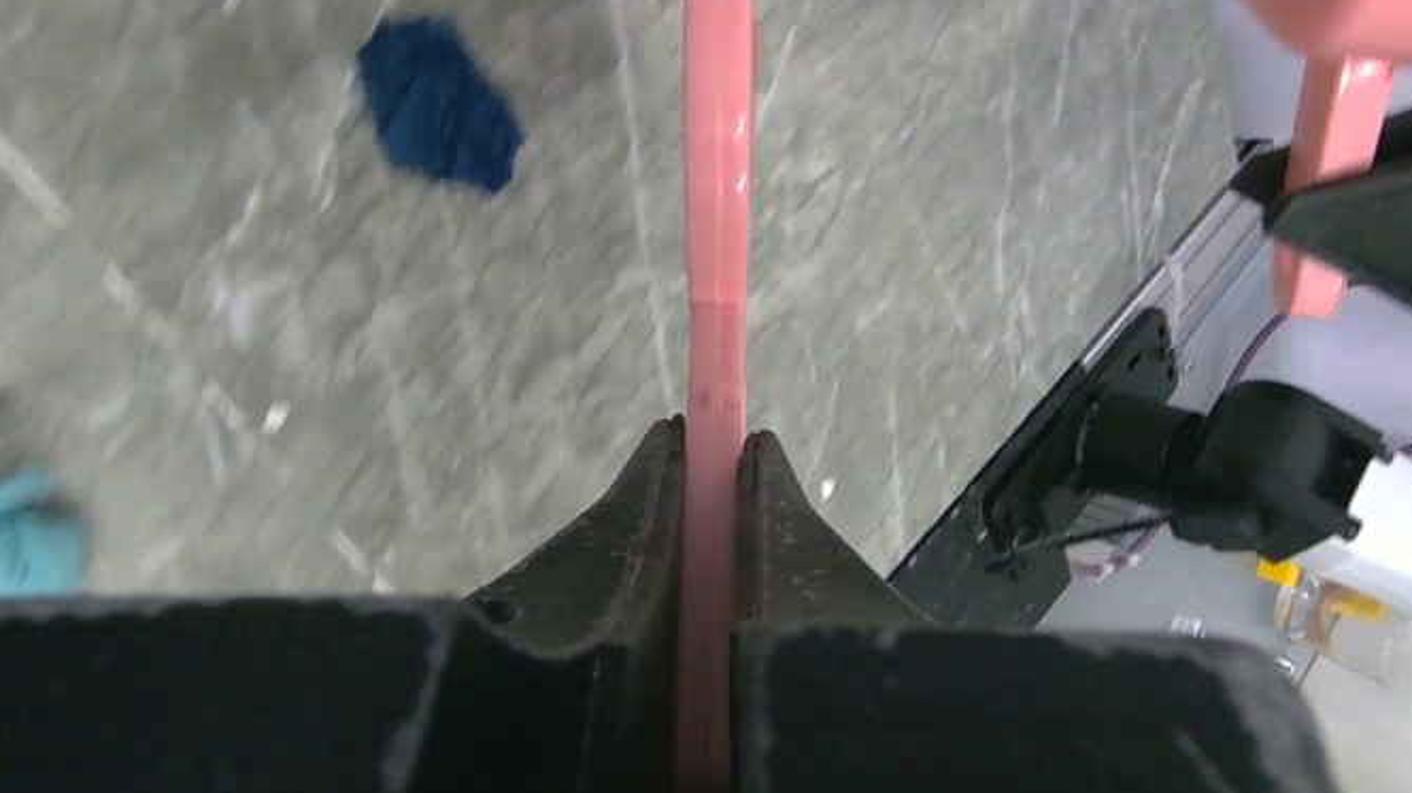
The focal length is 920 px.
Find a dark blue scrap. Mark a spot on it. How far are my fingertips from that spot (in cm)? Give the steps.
Where the fingertips would meet: pixel (723, 445), depth ≈ 14.9 cm
Dark blue scrap: pixel (447, 124), depth ≈ 28.7 cm
Ahead = object depth - fingertip depth = 28.7 - 14.9 = 13.8 cm
Right of the fingertips ≈ -9.2 cm
Down from the fingertips ≈ -8.4 cm
Distance = √(ahead² + right² + down²) = √(13.8² + (-9.2)² + (-8.4)²) = 18.6 cm
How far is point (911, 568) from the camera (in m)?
0.486
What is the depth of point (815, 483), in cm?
43.2
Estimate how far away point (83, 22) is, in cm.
23.6
